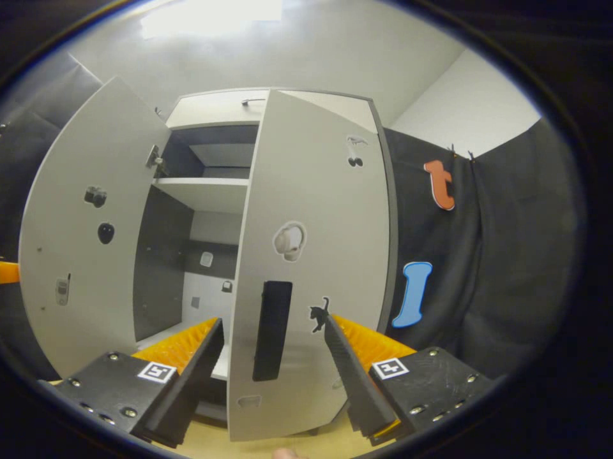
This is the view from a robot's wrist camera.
- Which is at a greater distance from the camera, the point at x=355, y=141 or the point at x=188, y=257?
= point at x=188, y=257
- Check: the point at x=211, y=250 nearer than 0.28 m to camera? True or false?
= False
- Depth estimate for the point at x=334, y=197, please. Give it in m. Digits only.
= 0.297
- depth from camera for the point at x=366, y=320
Give it in m. Digits only.
= 0.314
- Guess how far the point at x=205, y=314 is from the lens. Give it in m. Digits only.
= 0.557
